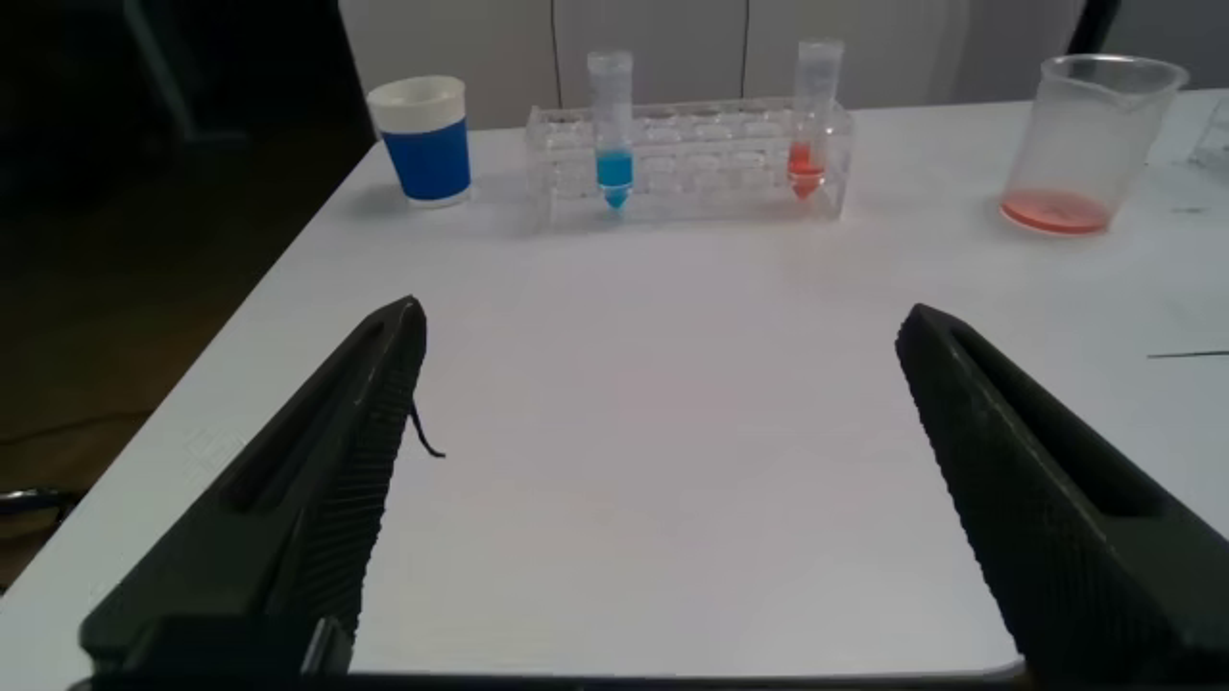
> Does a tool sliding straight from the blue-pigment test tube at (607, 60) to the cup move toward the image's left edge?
yes
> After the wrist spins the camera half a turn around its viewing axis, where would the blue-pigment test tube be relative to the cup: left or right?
left
